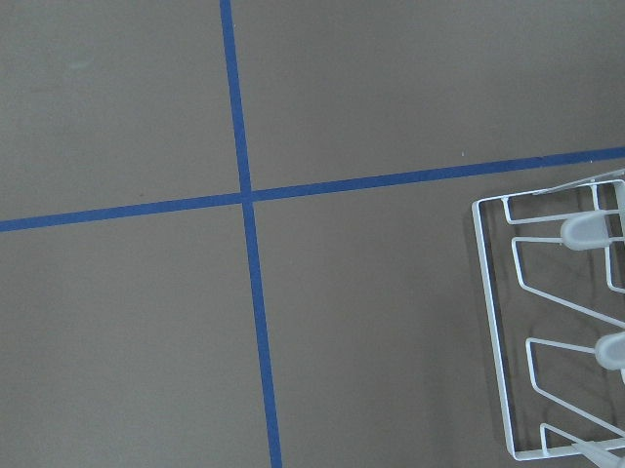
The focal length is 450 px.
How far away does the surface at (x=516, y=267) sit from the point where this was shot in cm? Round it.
40 centimeters
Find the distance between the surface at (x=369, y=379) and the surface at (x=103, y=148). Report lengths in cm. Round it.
32 centimeters
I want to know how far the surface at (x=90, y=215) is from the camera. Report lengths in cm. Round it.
42 centimeters
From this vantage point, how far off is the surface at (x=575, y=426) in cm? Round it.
40 centimeters
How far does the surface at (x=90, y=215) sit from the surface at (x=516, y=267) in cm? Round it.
39 centimeters
